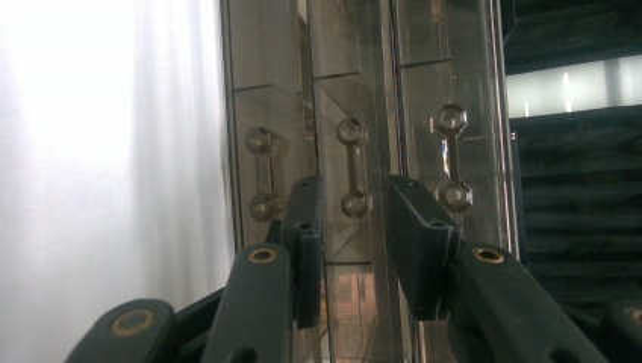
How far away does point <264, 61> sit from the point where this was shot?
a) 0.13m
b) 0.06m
a) 0.13m
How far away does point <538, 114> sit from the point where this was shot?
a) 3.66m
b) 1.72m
b) 1.72m
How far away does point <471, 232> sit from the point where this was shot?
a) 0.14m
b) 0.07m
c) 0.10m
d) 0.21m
c) 0.10m
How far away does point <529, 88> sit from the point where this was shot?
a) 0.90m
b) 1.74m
b) 1.74m
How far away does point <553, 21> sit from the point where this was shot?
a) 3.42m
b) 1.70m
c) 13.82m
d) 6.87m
b) 1.70m
